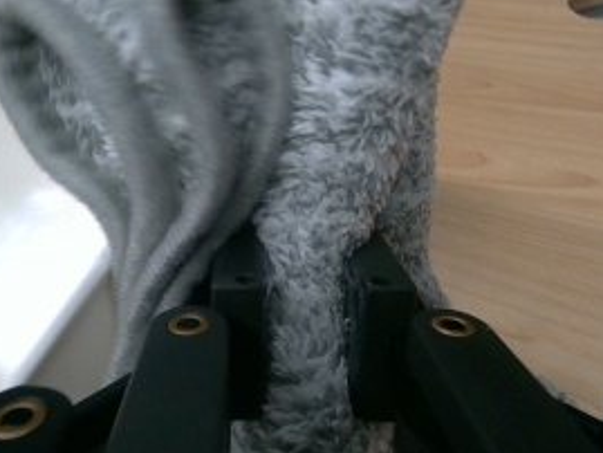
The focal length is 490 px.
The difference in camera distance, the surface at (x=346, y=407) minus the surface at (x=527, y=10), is -272 mm.
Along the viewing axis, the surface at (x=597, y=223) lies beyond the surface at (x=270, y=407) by 156 mm.
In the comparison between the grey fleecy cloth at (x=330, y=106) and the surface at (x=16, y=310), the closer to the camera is the grey fleecy cloth at (x=330, y=106).
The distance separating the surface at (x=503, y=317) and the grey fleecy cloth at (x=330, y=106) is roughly 161 mm.
